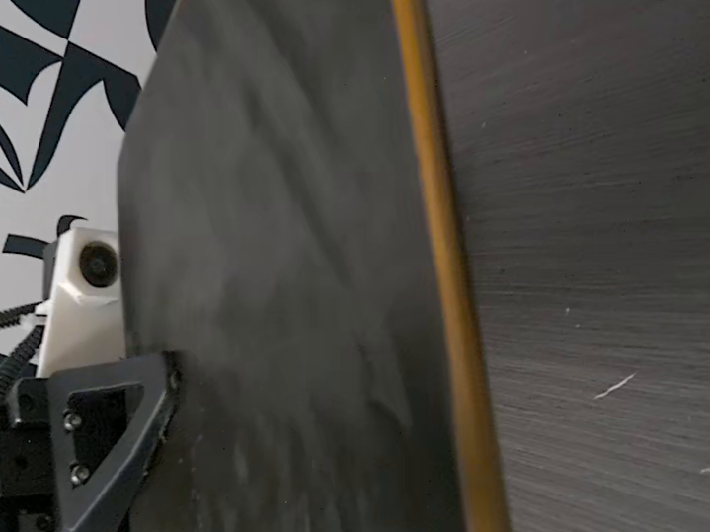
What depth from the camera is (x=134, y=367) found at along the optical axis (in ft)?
0.751

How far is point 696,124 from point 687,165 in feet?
0.073

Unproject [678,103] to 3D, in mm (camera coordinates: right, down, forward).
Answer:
(174, -83, 442)

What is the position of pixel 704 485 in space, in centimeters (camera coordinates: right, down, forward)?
(15.7, 9.9, 35.3)

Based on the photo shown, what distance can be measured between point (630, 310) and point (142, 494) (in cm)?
29.5

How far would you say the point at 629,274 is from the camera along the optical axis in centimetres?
42.4

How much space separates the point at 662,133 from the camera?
0.441m

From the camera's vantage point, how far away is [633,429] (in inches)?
15.29

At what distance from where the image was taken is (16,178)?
656 mm

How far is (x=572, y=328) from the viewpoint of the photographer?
43.8cm

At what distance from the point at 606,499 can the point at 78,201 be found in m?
0.566

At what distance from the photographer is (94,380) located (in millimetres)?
243

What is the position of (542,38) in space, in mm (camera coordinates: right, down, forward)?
(127, -153, 549)

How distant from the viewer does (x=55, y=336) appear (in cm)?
28.2

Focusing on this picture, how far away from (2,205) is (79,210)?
8.3 cm

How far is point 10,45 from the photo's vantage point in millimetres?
655
